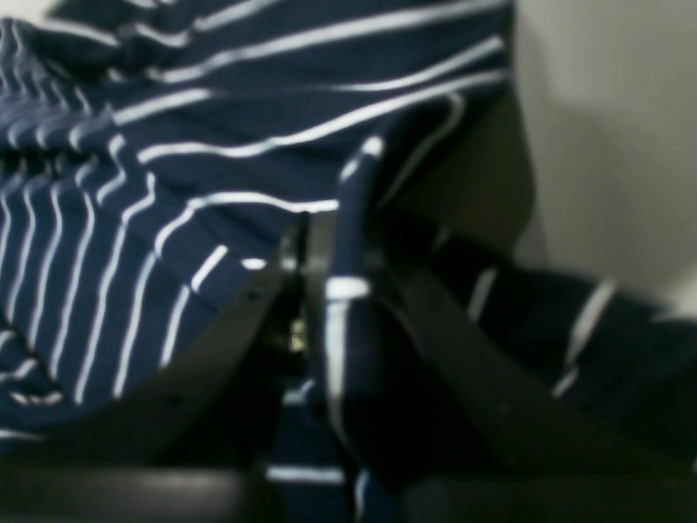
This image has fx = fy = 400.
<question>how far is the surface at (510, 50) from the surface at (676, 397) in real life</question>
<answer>~10.4 centimeters</answer>
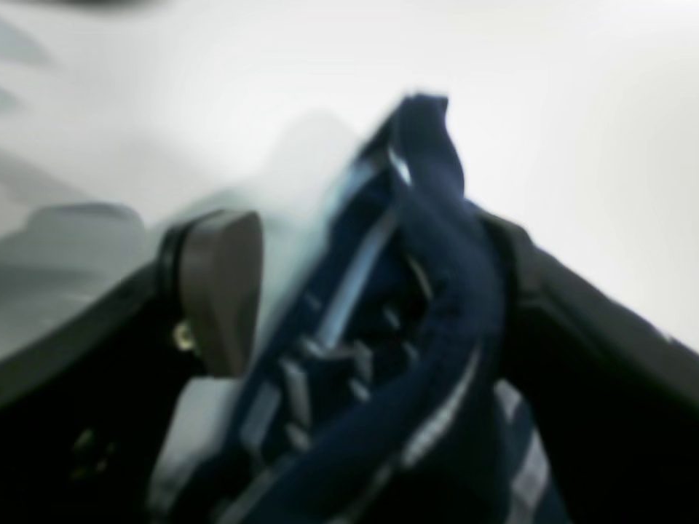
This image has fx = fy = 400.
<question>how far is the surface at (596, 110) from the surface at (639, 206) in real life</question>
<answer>~6.2 centimeters</answer>
